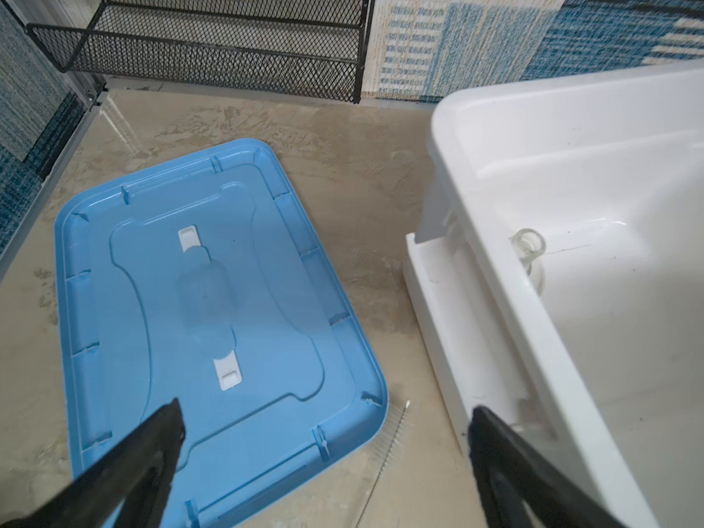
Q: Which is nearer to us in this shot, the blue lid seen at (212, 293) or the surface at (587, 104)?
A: Closer: the surface at (587, 104)
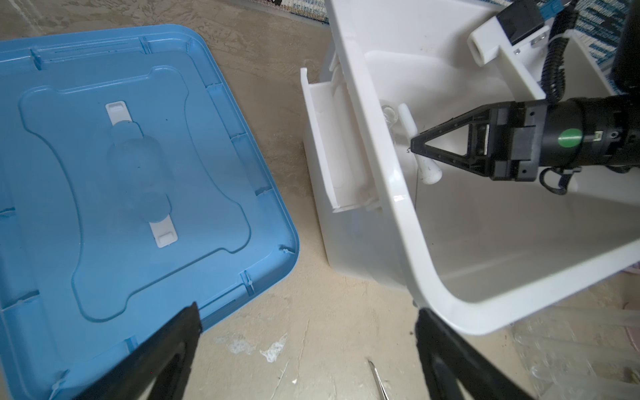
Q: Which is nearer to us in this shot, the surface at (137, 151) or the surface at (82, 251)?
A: Closer: the surface at (82, 251)
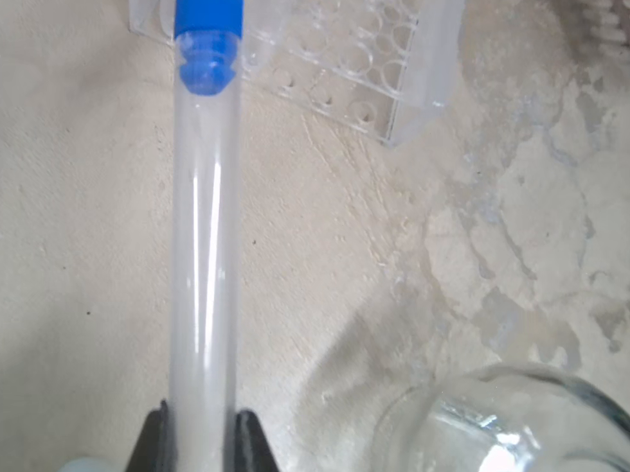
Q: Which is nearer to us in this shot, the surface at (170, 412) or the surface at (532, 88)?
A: Closer: the surface at (170, 412)
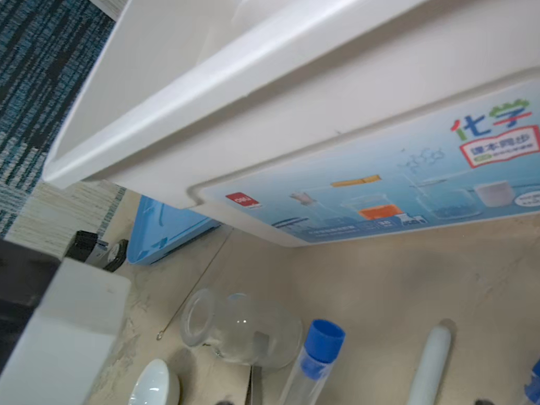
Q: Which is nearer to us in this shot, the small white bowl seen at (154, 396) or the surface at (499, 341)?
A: Closer: the surface at (499, 341)
